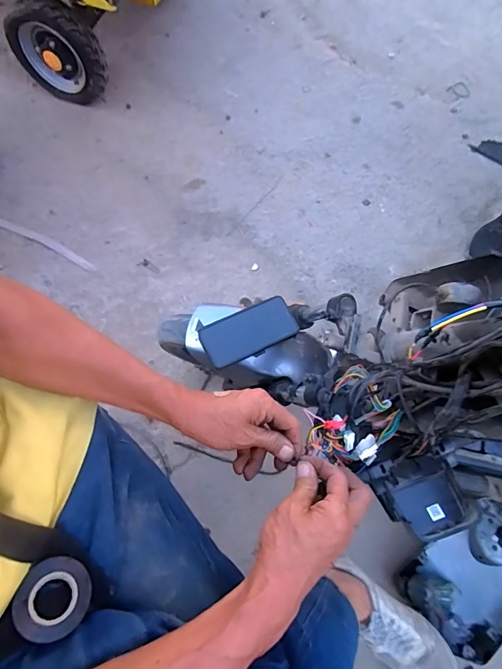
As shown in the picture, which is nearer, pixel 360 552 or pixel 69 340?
pixel 69 340

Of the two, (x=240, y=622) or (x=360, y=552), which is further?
(x=360, y=552)

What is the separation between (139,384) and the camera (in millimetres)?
411

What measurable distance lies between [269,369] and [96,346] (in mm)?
407

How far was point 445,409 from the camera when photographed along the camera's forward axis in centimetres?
39.3

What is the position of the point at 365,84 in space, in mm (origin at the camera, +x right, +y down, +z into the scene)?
(416, -908, 1441)

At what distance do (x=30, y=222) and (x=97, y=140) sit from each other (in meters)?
0.36

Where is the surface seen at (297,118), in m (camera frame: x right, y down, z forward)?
(0.159, -0.747, 1.373)

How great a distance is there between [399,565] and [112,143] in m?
1.43

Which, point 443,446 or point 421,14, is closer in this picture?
point 443,446

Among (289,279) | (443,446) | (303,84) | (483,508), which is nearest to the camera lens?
(443,446)

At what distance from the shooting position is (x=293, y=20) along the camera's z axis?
1.55 meters

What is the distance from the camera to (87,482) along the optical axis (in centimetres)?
40.2

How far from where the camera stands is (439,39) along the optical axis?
1.48m

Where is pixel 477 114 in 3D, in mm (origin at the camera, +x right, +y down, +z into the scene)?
(783, -760, 1375)

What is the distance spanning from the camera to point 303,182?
128.5 centimetres

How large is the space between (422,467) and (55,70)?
149.7cm

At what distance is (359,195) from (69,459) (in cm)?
117.4

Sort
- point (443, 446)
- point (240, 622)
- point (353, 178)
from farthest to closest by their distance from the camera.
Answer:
point (353, 178)
point (443, 446)
point (240, 622)

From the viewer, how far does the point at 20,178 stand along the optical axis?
4.038 feet

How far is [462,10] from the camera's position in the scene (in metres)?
1.53

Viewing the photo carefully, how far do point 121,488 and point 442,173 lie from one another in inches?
53.01

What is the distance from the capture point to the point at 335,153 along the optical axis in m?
1.32
